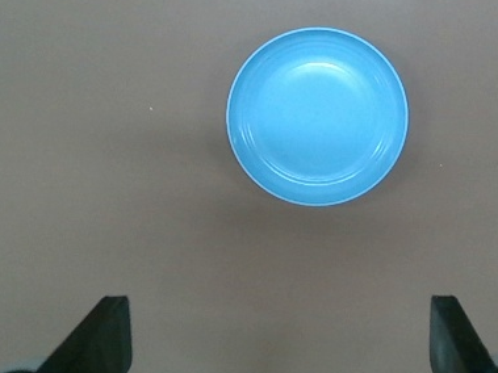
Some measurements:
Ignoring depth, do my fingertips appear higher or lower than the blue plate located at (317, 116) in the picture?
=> lower
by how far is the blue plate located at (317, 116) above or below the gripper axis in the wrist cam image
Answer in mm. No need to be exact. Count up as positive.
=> 25
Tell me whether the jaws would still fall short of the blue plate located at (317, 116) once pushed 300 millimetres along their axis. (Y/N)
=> Y
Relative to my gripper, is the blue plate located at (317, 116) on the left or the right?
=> right
